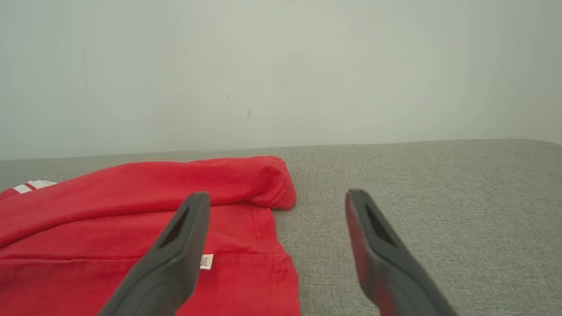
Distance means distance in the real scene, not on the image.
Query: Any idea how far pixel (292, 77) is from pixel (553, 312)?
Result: The distance is about 44.2 cm.
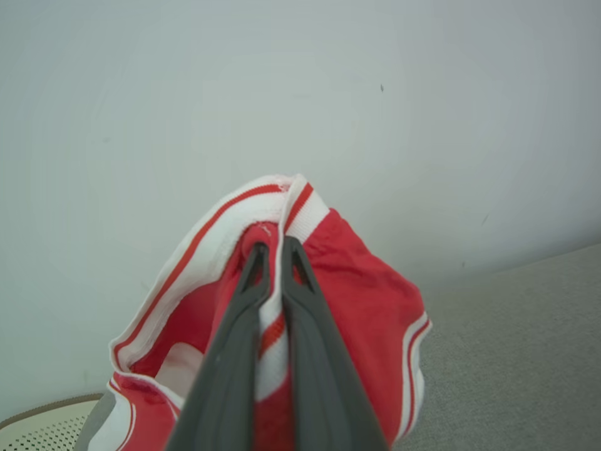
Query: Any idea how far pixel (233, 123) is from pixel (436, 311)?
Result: The distance is about 32.9 cm.
